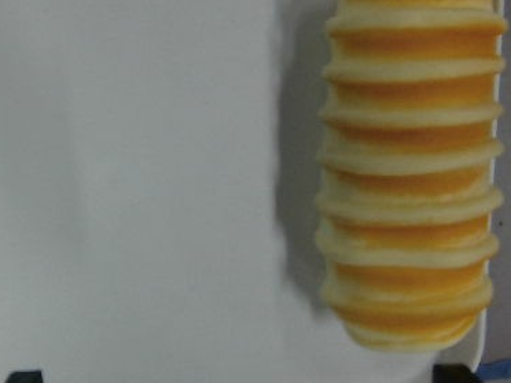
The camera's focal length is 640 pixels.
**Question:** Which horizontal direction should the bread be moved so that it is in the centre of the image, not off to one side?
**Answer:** left

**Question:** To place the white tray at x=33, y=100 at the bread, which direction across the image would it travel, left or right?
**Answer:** right

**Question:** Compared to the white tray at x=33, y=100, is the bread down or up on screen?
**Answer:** down

